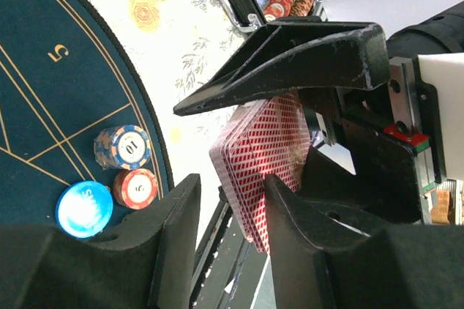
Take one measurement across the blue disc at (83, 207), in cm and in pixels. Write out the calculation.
Physical size ≈ 4.8 cm
Edge pixels: (61, 197), (108, 220)
Size in pixels = √((108 - 61)² + (220 - 197)²) = 52 px
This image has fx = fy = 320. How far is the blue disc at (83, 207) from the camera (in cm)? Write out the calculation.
Distance = focal length × physical size / size in pixels = 320 × 4.8 / 52 = 29.5 cm
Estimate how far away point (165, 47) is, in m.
0.37
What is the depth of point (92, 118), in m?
0.29
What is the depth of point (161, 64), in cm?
36.2
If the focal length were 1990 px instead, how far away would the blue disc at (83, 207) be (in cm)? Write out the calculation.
Distance = focal length × physical size / size in pixels = 1990 × 4.8 / 52 = 183.7 cm
